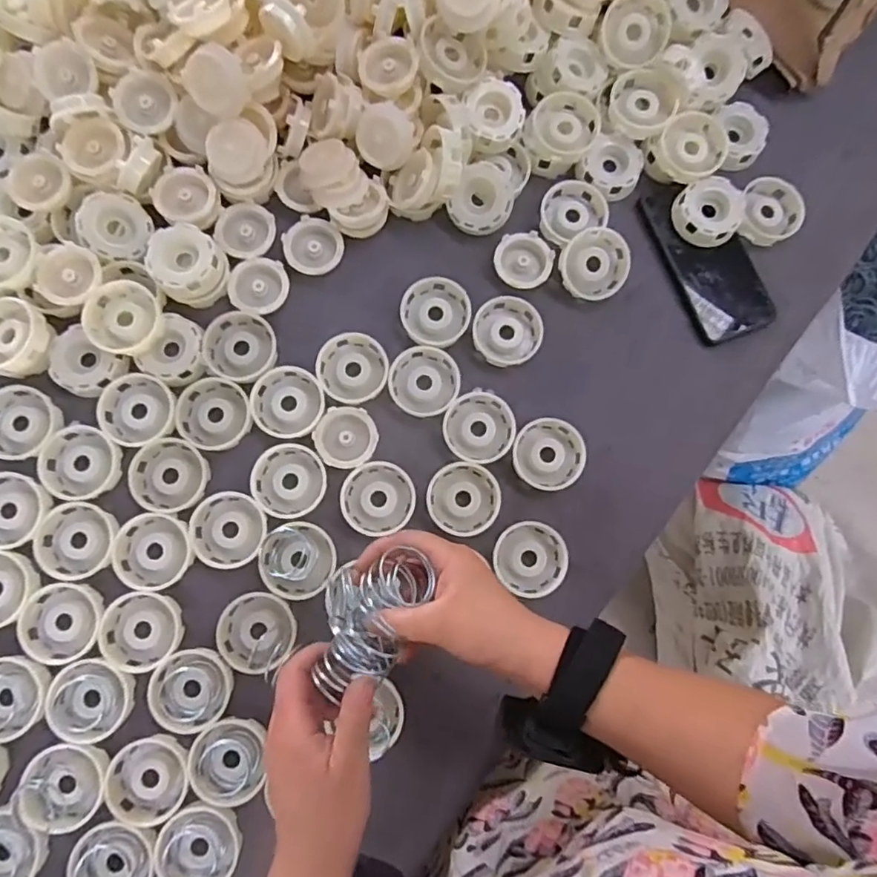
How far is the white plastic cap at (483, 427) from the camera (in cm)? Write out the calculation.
Edges: (479, 389), (479, 464)
Physical size across the line of sight: about 6.6 cm
Apparent size = 464 - 389 = 75 px
Focal length: about 580 px
Depth = focal length * physical size / apparent size = 580 * 6.6 / 75 = 51.0 cm
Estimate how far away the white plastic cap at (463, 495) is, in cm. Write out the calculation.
Edges: (463, 461), (463, 538)
Physical size across the line of sight: about 6.6 cm
Apparent size = 538 - 461 = 77 px
Depth = focal length * physical size / apparent size = 580 * 6.6 / 77 = 49.7 cm
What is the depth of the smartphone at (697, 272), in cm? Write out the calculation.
Edges: (669, 188), (741, 337)
Physical size across the line of sight: about 15.5 cm
Apparent size = sqrt((741 - 669)^2 + (337 - 188)^2) = 165 px
Depth = focal length * physical size / apparent size = 580 * 15.5 / 165 = 54.5 cm
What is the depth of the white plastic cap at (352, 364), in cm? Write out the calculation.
Edges: (315, 368), (389, 368)
Physical size across the line of sight: about 6.5 cm
Apparent size = 389 - 315 = 74 px
Depth = focal length * physical size / apparent size = 580 * 6.5 / 74 = 50.9 cm
